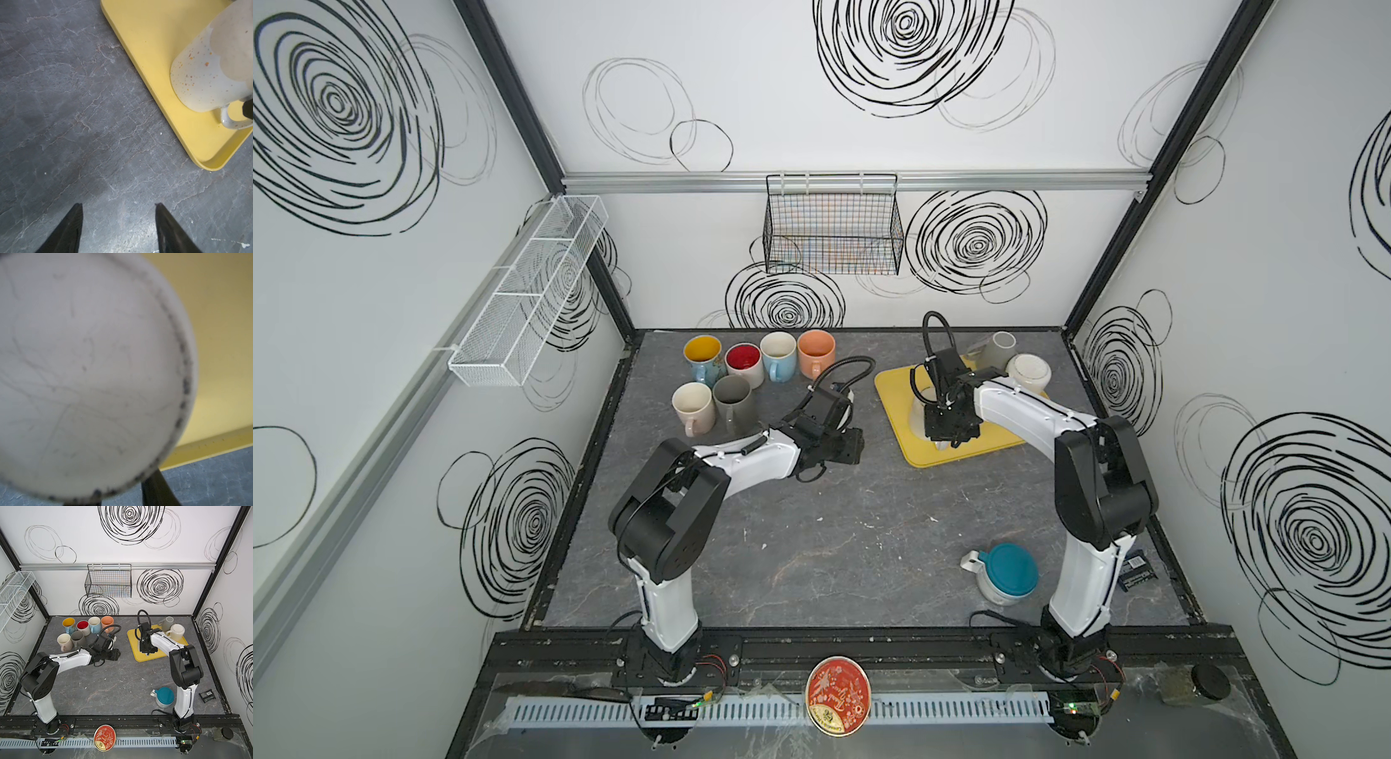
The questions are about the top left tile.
How far away along the pointing direction is the yellow tray at (148, 32) from the gripper fingertips (metres)? A rough figure will do. Digits only.
=> 0.17
left or right to line up w/ the white speckled mug at (202, 78)?
=> right
What horizontal-and-vertical displacement aligns the gripper with the yellow tray at (148, 32) (metres)? A rough figure will do. Digits only. Count right and down as positive.
=> (0.04, -0.11)
how about the white speckled mug at (202, 78), up or down from the gripper axis in the gripper cam?
=> up
I'd like the distance from the camera to the white speckled mug at (202, 78). Answer in metres. A rough figure will do. Digits only.
=> 0.16
